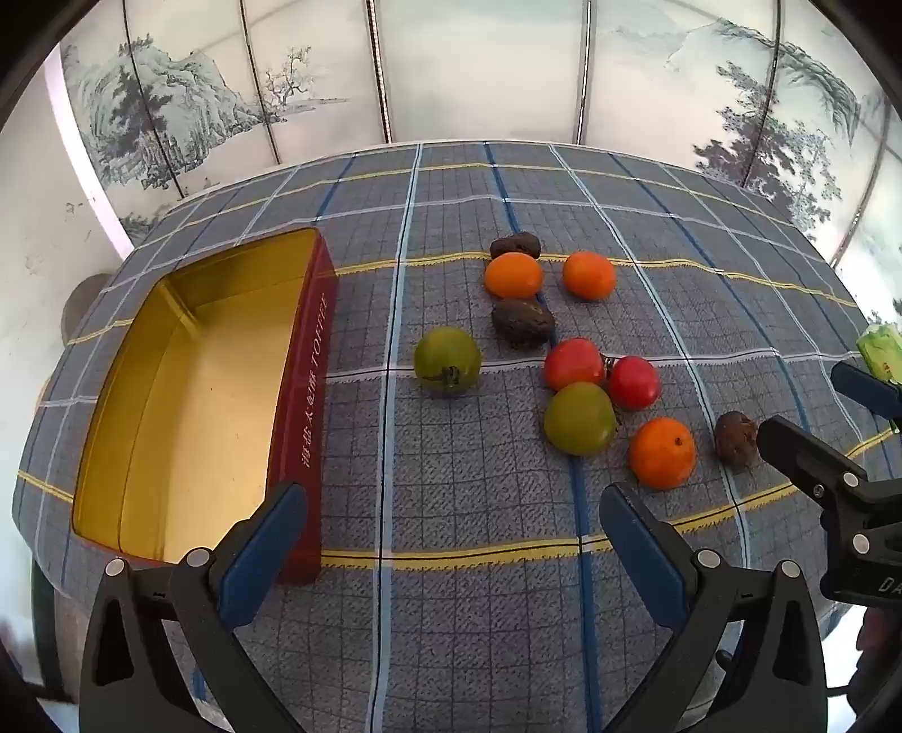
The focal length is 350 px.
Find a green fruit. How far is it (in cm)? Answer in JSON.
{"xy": [580, 423], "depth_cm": 15.3}
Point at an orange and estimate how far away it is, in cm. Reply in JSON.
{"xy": [662, 449], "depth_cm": 14.4}
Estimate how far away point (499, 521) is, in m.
0.152
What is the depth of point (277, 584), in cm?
13.8
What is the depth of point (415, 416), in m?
0.191
